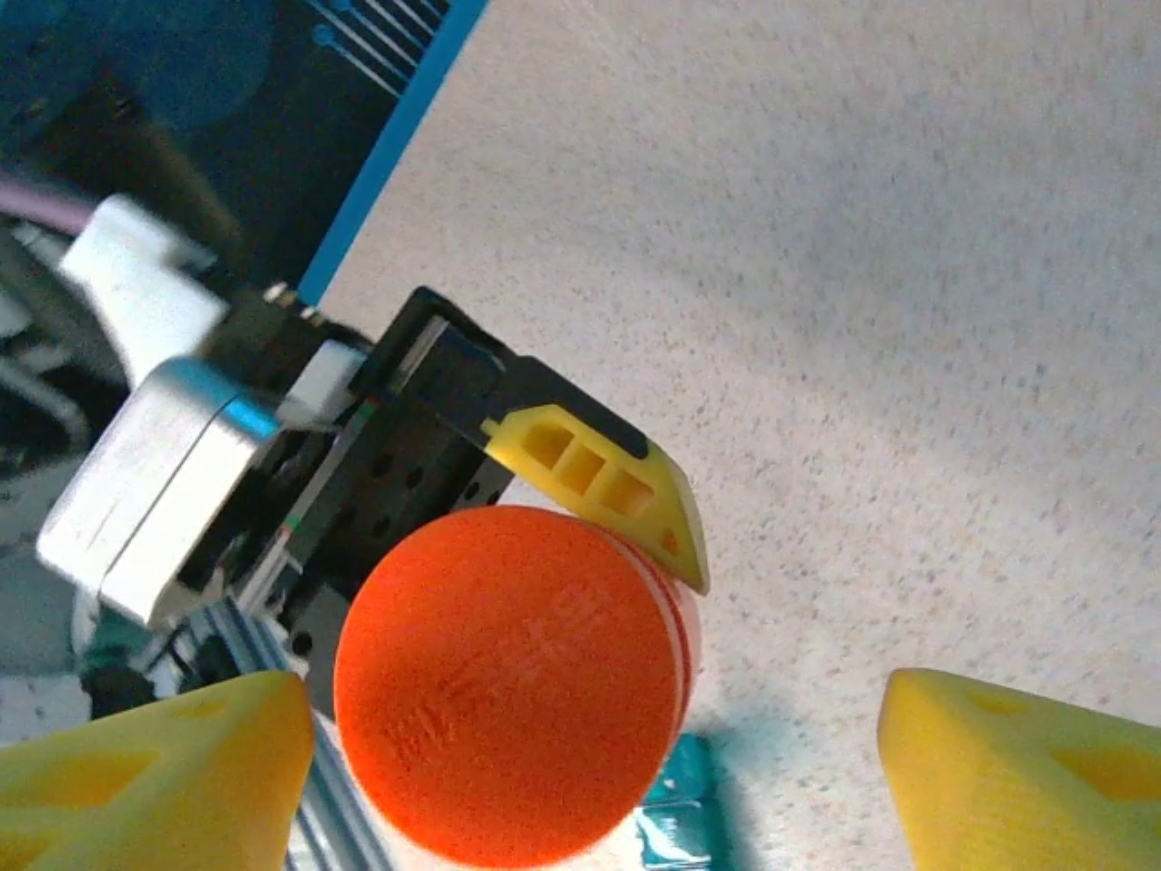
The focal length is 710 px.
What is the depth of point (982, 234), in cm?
35.1
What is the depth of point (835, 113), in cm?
42.0
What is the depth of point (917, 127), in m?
0.387
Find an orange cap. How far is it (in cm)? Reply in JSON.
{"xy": [514, 663], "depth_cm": 9.7}
